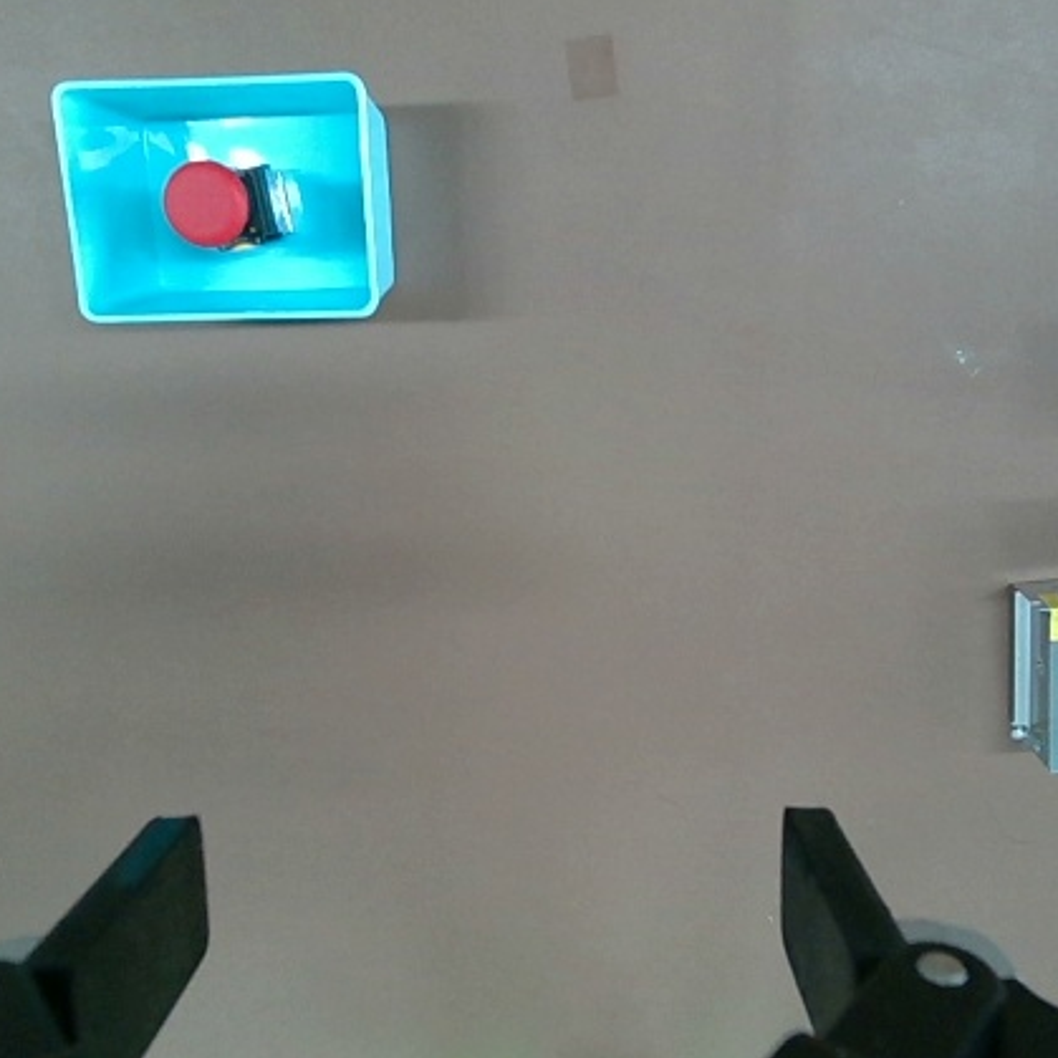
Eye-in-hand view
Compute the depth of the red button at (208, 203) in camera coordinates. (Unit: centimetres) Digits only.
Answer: 43.8
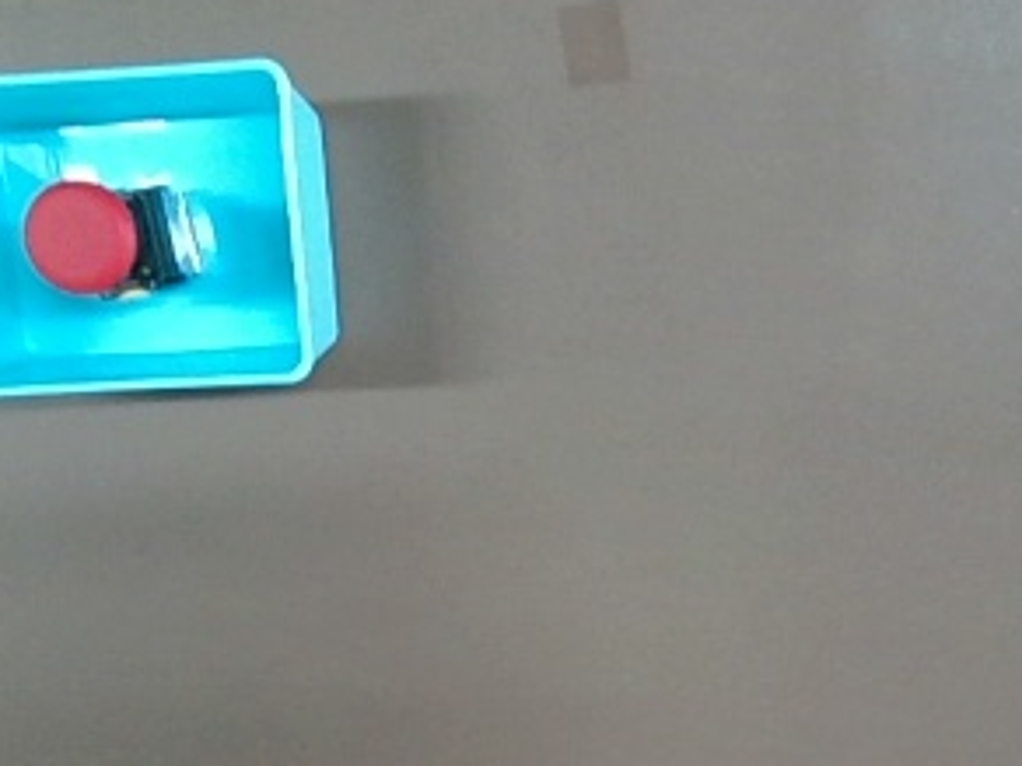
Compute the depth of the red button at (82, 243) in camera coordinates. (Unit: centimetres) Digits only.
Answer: 45.7
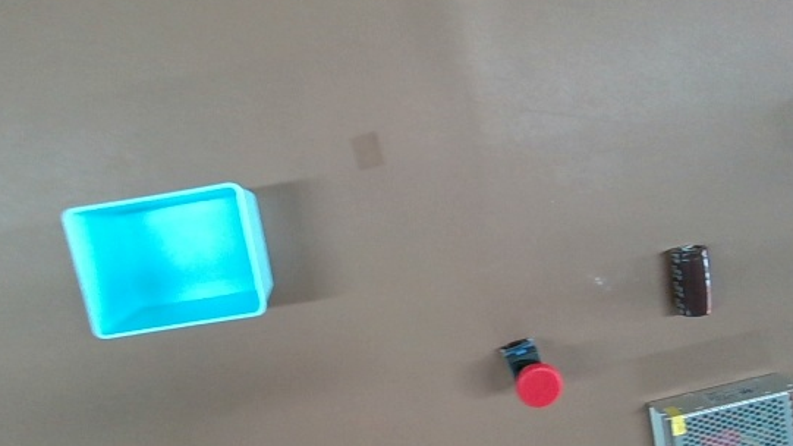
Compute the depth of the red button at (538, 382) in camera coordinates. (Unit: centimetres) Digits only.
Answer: 47.5
